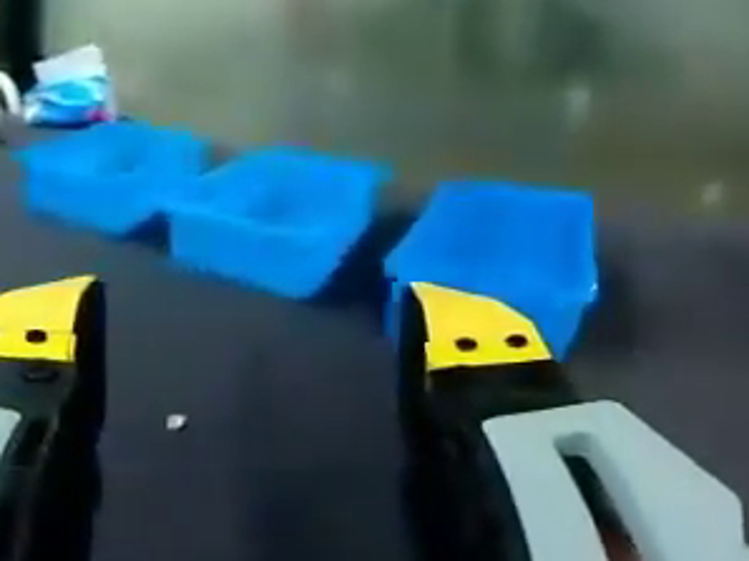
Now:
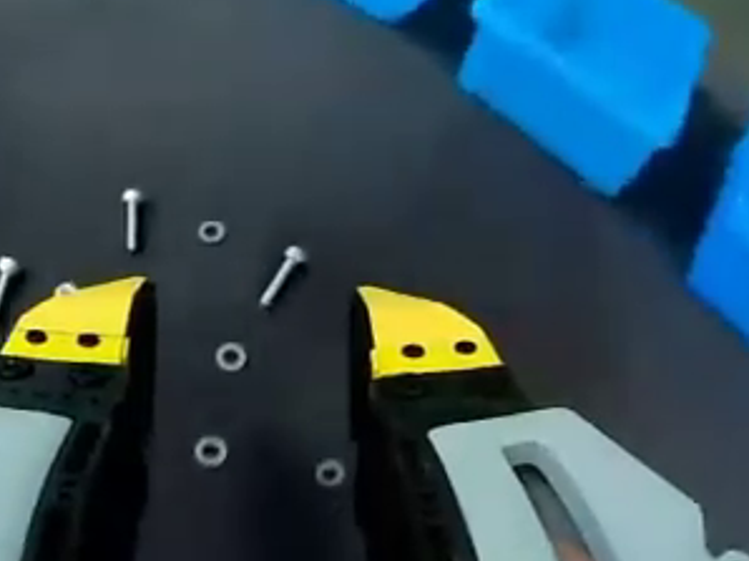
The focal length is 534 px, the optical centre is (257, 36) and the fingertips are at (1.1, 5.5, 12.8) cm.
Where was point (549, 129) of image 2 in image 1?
[245, 269]
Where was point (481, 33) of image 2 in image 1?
[177, 219]
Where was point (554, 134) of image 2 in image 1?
[250, 271]
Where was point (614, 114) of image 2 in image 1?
[297, 242]
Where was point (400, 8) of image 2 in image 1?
[133, 220]
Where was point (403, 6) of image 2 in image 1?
[135, 218]
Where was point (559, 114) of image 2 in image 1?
[245, 255]
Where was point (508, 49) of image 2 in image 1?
[208, 224]
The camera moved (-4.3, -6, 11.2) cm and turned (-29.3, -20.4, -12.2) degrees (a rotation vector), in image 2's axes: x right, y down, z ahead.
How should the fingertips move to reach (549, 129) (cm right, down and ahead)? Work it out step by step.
Same point in image 1: (245, 269)
Lens distortion: too large to triangulate
Estimated depth ≈ 23.5 cm
Right of the camera ≈ 14.5 cm
Down from the camera ≈ 4.6 cm
Offset = (right, down, depth) − fingertips = (14.5, 4.6, 23.5) − (1.1, 5.5, 12.8) = (13.4, -0.9, 10.7) cm
Between the fingers? no
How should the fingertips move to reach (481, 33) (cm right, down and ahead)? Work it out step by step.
Same point in image 1: (177, 219)
Lens distortion: too large to triangulate
Estimated depth ≈ 25.2 cm
Right of the camera ≈ 11.2 cm
Down from the camera ≈ -0.1 cm
Offset = (right, down, depth) − fingertips = (11.2, -0.1, 25.2) − (1.1, 5.5, 12.8) = (10.1, -5.6, 12.4) cm
Between the fingers? no
